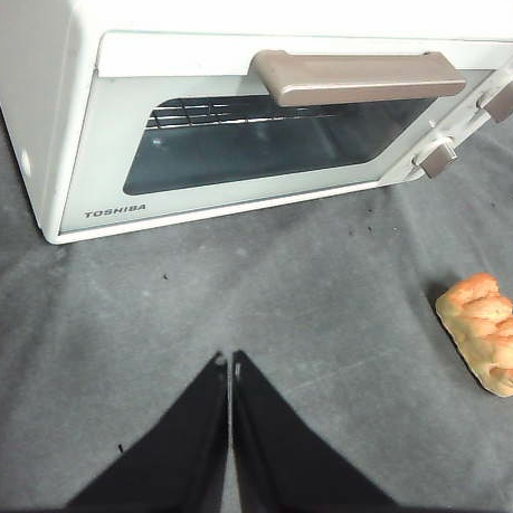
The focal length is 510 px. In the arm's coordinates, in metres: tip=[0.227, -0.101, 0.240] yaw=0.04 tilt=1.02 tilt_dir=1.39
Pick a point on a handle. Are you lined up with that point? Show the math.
Handle: at (297, 79)
Spot straight below the gripper: (107, 509)
Offset right in the image ≈ 0.038 m
Offset up in the image ≈ 0.155 m
Image right, in the arm's axes = (cos(yaw), sin(yaw)) = (cos(0.04), sin(0.04)) = (0.999, 0.040)
Image up, in the arm's axes = (-sin(yaw), cos(yaw)) = (-0.040, 0.999)
Move = offset right × image right + offset up × image up = 0.038 × (0.999, 0.040) + 0.155 × (-0.040, 0.999) = (0.032, 0.156) m
Target = tip + move = (0.227, -0.101) + (0.032, 0.156) = (0.259, 0.055) m
Distance to move = √(0.032² + 0.156²) = 0.159 m
Lined up (within 0.02 m)? 0.159 ≥ 0.02, so no
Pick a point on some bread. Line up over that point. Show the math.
Bread: at (496, 350)
Spot straight below the gripper: (107, 509)
Offset right in the image ≈ 0.289 m
Offset up in the image ≈ 0.124 m
Image right, in the arm's axes = (cos(yaw), sin(yaw)) = (cos(0.04), sin(0.04)) = (0.999, 0.040)
Image up, in the arm's axes = (-sin(yaw), cos(yaw)) = (-0.040, 0.999)
Move = offset right × image right + offset up × image up = 0.289 × (0.999, 0.040) + 0.124 × (-0.040, 0.999) = (0.284, 0.135) m
Target = tip + move = (0.227, -0.101) + (0.284, 0.135) = (0.511, 0.034) m
Distance to move = √(0.284² + 0.135²) = 0.314 m
Lined up before the move (within 0.02 m)? 0.314 ≥ 0.02, so no
